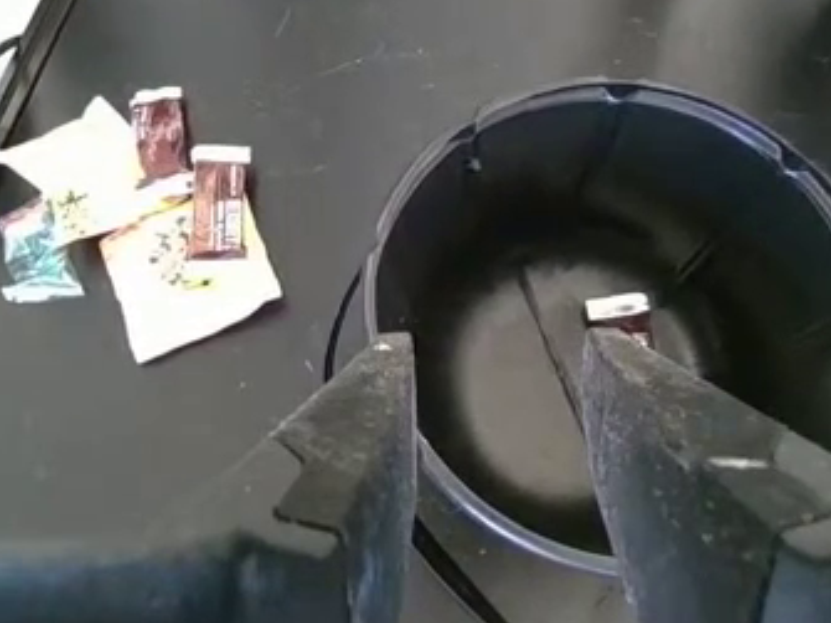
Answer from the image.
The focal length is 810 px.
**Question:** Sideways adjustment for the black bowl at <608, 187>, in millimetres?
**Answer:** 77 right

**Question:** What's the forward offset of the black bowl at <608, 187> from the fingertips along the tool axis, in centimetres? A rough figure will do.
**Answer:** 26

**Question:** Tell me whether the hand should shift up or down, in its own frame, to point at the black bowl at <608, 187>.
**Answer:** down

